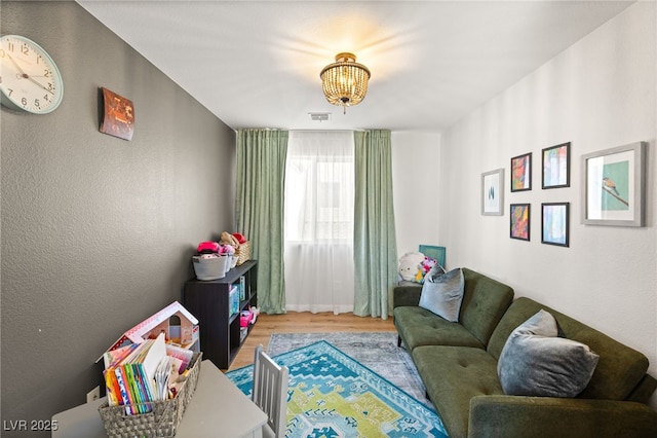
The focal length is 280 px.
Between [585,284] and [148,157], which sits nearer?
[585,284]

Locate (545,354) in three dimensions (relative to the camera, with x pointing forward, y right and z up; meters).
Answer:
(1.35, 1.05, -0.65)

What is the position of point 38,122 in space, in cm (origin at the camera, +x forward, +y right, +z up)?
(127, -132, 44)

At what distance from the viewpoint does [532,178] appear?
2195 mm

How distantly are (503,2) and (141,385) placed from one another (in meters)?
2.41

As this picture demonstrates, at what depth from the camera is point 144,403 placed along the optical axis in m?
1.05

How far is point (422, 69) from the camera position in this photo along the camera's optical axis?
215cm

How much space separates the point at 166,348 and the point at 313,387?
137cm

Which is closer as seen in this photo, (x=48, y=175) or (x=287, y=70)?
(x=48, y=175)

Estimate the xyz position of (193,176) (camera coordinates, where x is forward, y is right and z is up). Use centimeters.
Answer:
(278, -134, 42)

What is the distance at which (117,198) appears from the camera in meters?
1.74

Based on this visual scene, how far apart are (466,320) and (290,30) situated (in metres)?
2.63

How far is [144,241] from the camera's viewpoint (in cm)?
201

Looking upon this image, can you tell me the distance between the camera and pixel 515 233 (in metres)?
2.36

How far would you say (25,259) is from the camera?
1.22 meters

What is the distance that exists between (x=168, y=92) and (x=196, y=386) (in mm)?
2211

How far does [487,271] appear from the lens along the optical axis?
9.13ft

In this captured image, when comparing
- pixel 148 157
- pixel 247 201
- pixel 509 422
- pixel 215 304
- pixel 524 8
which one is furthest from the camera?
pixel 247 201

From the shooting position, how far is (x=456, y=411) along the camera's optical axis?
1466mm

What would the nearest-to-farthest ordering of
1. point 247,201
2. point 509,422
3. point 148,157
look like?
point 509,422
point 148,157
point 247,201

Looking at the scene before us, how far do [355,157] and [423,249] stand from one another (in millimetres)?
1602

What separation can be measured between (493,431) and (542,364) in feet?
1.31

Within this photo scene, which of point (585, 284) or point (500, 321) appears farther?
point (500, 321)
